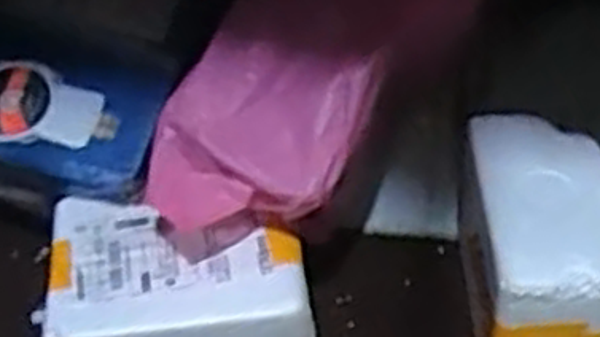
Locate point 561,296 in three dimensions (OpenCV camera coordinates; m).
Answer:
(0.160, 0.079, 0.661)

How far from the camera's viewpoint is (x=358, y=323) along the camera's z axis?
80.7cm

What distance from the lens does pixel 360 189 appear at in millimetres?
875

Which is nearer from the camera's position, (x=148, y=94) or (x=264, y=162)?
(x=264, y=162)

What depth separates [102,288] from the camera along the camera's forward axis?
0.716m

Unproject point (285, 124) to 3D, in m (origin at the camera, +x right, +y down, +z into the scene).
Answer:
(-0.009, -0.028, 0.693)

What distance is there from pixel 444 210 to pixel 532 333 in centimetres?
20.1

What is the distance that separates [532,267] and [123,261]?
26.5 centimetres

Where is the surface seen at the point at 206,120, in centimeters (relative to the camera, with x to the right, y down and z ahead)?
(-5.9, -3.1, 69.9)

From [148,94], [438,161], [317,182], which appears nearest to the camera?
[317,182]

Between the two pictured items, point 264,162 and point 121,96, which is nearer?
point 264,162

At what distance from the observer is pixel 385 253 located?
2.815 ft

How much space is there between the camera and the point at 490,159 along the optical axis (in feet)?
2.372

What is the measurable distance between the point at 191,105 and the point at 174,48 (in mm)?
89

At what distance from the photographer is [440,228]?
87.0 cm

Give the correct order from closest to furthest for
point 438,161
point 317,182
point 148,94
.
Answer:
point 317,182, point 148,94, point 438,161

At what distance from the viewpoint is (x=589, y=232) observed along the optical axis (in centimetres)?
67.5

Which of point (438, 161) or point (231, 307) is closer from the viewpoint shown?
point (231, 307)

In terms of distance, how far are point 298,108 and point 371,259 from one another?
7.91 inches

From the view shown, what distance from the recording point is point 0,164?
2.594 feet

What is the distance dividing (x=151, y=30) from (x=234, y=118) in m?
0.135

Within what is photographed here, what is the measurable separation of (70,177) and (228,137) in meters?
0.132

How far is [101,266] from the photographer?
72.7 centimetres
